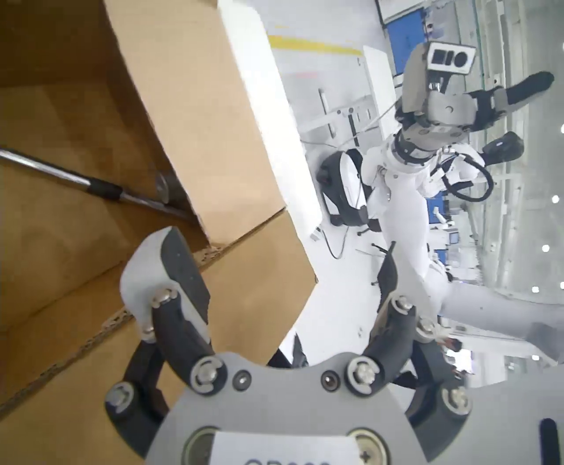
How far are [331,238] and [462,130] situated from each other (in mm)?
1962

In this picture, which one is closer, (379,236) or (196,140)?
(196,140)

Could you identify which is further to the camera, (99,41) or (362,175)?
(362,175)

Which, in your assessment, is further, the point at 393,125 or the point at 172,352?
the point at 393,125

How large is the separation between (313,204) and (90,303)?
579 millimetres

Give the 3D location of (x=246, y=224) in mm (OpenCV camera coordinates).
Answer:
(-43, -8, 227)

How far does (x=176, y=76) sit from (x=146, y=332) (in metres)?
0.20

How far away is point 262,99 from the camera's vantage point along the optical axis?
1.596 feet

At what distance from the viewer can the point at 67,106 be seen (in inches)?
8.56

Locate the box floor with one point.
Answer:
(53, 235)

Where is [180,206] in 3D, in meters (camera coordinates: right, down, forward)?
(-0.157, -0.038, 0.307)

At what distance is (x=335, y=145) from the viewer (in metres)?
2.34

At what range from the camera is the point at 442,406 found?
2.54 inches

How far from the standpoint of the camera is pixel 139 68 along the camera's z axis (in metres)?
0.15

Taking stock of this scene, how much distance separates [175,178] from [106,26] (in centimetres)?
15.7

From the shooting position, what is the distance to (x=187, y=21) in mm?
176

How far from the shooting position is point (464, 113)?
8.50 inches

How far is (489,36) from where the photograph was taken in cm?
486.9
